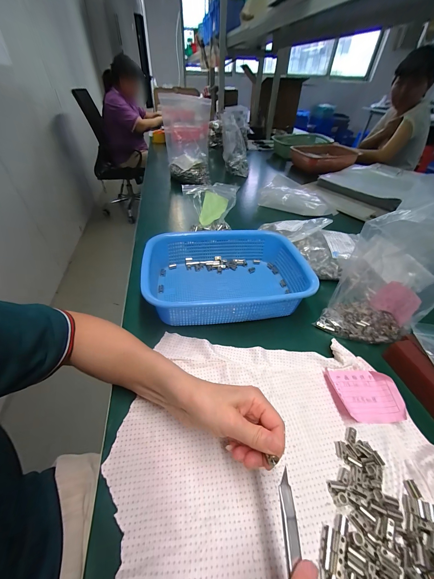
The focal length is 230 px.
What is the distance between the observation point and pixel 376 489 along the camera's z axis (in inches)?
9.18

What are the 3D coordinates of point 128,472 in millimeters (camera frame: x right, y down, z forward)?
(-92, 190, 238)

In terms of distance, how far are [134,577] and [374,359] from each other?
39.4cm

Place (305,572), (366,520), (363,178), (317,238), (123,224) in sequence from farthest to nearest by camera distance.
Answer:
(123,224), (363,178), (317,238), (366,520), (305,572)

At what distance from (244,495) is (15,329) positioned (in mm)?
285

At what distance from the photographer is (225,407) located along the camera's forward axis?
0.722ft

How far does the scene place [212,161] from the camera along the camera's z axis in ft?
4.989

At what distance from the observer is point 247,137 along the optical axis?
1321 millimetres

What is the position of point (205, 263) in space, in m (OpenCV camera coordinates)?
(-0.026, -0.056, 0.499)

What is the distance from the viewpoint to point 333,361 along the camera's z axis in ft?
1.115

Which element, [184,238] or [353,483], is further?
[184,238]

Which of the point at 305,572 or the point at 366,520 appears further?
the point at 366,520

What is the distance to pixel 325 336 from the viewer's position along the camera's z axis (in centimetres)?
39.0

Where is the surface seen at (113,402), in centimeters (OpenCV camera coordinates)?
(-12.8, 14.0, 28.4)

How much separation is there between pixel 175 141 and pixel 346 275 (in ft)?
4.352

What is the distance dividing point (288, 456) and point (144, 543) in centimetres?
15.8

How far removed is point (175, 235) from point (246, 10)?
113.2 centimetres

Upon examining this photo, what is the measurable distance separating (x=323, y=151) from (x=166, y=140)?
886mm

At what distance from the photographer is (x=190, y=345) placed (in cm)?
35.6

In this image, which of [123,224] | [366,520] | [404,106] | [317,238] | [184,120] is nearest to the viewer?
[366,520]

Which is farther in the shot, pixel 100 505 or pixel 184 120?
pixel 184 120

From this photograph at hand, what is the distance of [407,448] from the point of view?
0.267 m

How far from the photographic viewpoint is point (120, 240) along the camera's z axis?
8.288ft
